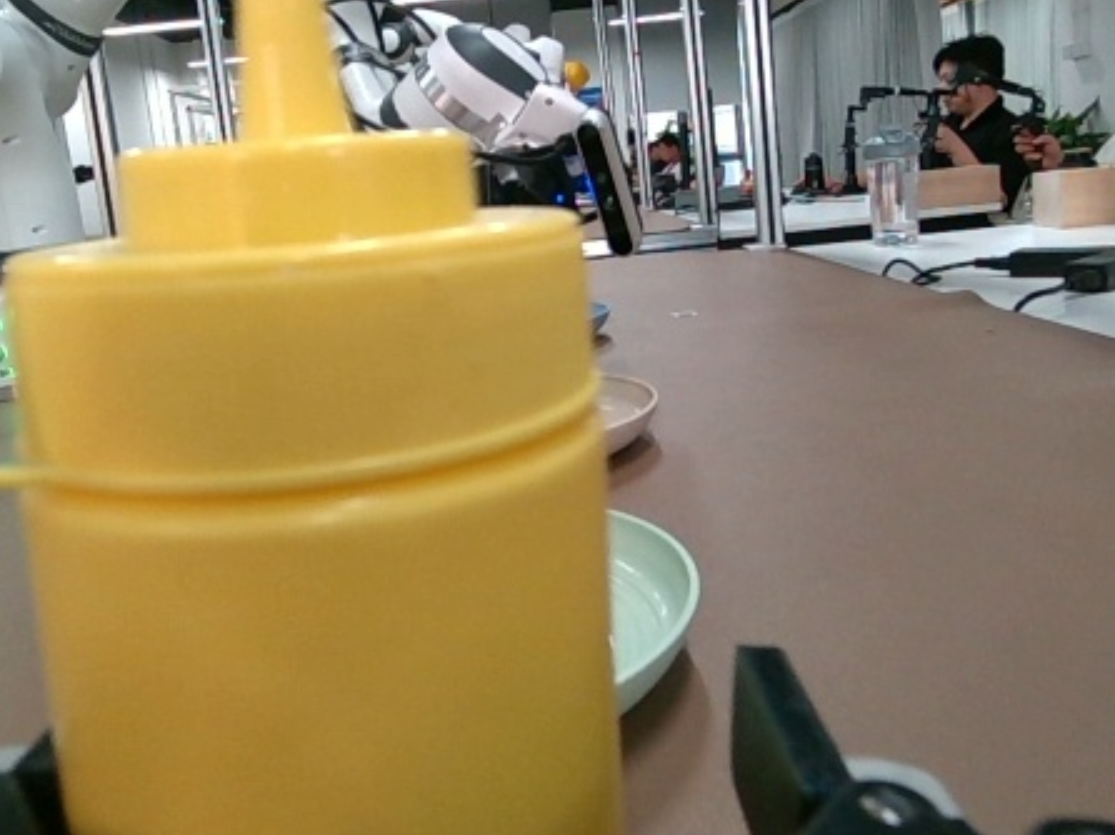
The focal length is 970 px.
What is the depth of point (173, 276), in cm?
8.5
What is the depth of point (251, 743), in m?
0.091
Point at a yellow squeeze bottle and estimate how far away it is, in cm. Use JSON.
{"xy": [316, 523], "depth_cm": 8.8}
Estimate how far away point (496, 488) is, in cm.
9.6
